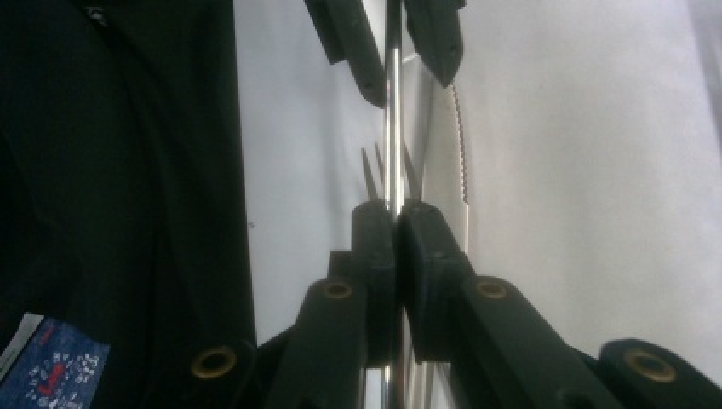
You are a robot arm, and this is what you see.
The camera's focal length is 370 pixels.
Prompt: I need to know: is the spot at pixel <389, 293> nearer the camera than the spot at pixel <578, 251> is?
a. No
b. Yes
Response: b

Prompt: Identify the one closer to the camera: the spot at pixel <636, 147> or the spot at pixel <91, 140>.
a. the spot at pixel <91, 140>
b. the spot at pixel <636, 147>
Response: b

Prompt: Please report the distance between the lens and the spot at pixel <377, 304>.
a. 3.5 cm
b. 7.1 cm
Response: b

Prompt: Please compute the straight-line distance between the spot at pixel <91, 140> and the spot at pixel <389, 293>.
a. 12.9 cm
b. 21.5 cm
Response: b

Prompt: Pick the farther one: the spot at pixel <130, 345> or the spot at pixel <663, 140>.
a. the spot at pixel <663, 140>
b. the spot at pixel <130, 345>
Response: b

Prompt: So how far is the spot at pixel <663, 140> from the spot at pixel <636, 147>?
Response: 1.3 cm.

